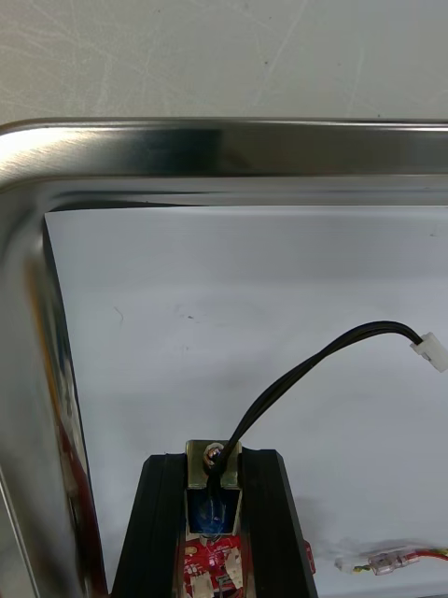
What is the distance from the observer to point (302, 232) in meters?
0.116

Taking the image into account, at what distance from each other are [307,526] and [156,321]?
12.3cm

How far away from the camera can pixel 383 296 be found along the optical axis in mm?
128

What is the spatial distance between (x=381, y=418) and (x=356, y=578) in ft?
0.338

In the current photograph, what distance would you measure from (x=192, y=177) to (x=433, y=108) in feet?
0.274

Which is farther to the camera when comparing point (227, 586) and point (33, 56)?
point (227, 586)

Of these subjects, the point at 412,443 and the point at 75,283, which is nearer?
the point at 75,283

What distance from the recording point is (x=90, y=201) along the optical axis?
103 mm

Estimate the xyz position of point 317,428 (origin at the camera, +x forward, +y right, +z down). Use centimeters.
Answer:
(14.5, 4.1, 5.5)

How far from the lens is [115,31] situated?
0.095 m

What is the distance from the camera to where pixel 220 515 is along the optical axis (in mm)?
96

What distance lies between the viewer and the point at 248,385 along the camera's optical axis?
5.27 inches

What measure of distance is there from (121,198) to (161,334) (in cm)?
4.6

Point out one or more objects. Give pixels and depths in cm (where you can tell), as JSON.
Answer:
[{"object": "white connector", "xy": [432, 350], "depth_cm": 13.8}, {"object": "black lead", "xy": [307, 370]}]

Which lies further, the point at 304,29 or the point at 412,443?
the point at 412,443

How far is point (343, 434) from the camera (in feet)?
0.485

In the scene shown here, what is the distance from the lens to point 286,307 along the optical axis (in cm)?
12.5

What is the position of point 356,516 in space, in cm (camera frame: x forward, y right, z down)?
(16.7, 6.5, 10.4)
